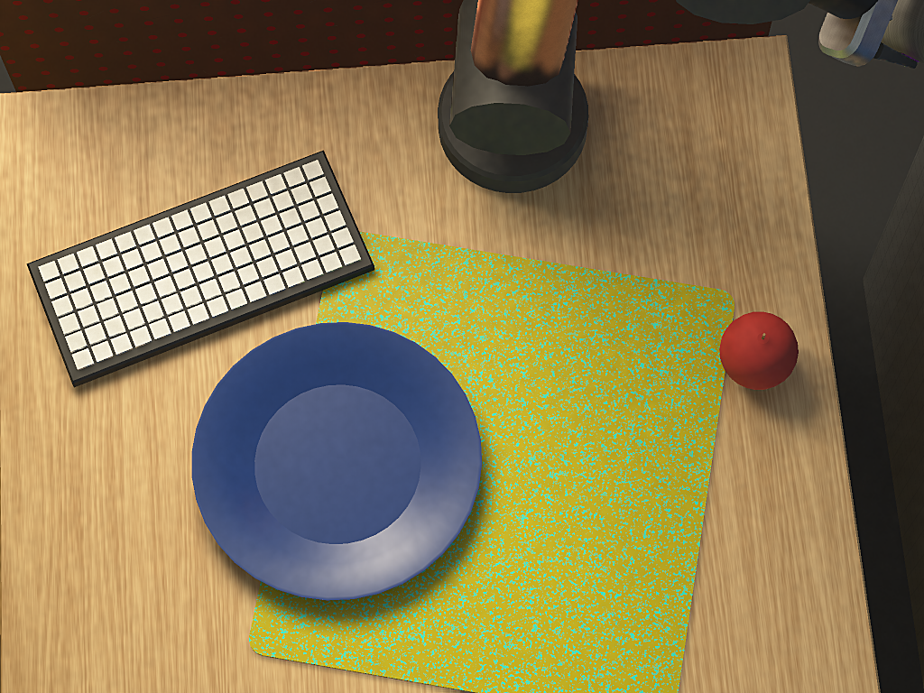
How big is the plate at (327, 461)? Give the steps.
Real size ≈ 26.3 cm
Edges: (191, 461), (481, 461)
Size in pixels = 481 - 191 = 290 px
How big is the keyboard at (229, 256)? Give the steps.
Real size ≈ 30.0 cm
Edges: (50, 325), (349, 210)
Size in pixels = √((349 - 50)² + (325 - 210)²) = 320 px
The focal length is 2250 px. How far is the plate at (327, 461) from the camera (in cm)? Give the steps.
Distance from the camera = focal length · real size / size in pixels = 2250 · 26.3 / 290 = 204.1 cm
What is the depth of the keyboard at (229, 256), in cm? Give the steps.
Distance from the camera = focal length · real size / size in pixels = 2250 · 30.0 / 320 = 210.9 cm
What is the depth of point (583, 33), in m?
2.349
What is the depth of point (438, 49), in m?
2.357
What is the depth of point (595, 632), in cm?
200.6
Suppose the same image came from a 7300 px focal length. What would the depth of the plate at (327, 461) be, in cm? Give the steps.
Distance from the camera = focal length · real size / size in pixels = 7300 · 26.3 / 290 = 662.0 cm
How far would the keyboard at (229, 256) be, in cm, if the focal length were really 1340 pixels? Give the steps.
Distance from the camera = focal length · real size / size in pixels = 1340 · 30.0 / 320 = 125.6 cm
